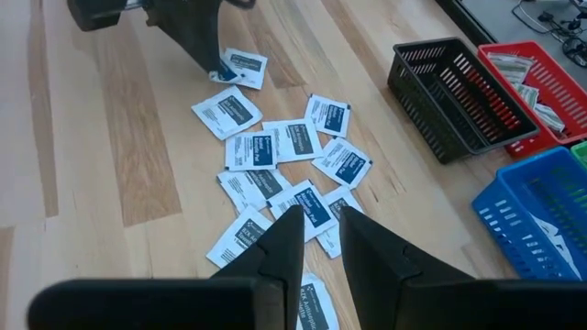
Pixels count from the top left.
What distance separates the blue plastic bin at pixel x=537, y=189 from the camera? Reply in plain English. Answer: Looking through the camera, the blue plastic bin at pixel x=537, y=189 is about 34.2 cm away.
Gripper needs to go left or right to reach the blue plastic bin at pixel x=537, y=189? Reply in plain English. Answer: To center on the blue plastic bin at pixel x=537, y=189, the arm must translate right.
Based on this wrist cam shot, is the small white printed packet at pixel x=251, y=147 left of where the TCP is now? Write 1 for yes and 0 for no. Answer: 1
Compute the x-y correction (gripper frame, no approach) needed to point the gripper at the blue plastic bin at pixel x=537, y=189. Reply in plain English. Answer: The in-plane displacement from the gripper axis to the blue plastic bin at pixel x=537, y=189 amounts to 27.1 cm to the right and 9.0 cm down.
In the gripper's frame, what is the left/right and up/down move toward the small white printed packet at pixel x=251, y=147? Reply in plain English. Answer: To line the gripper up with the small white printed packet at pixel x=251, y=147 in its own frame, it should move 5.3 cm to the left and 3.2 cm down.
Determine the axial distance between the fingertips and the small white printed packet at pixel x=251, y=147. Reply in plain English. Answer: The remaining forward travel before the fingers are even with the small white printed packet at pixel x=251, y=147 is 19.0 cm.
